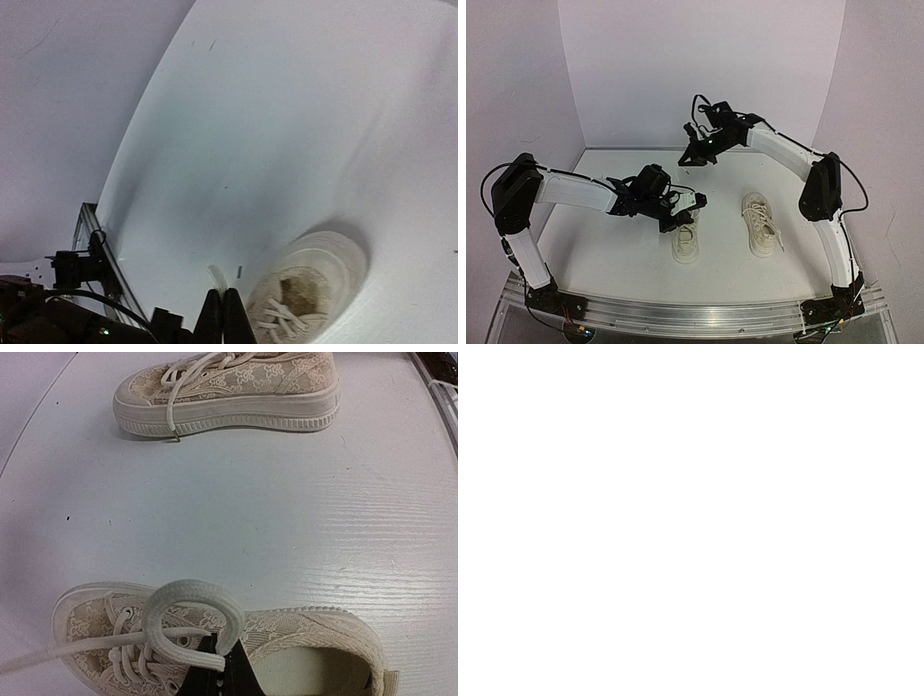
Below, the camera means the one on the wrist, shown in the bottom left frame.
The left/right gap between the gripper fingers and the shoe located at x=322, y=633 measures 4.6cm to the right.
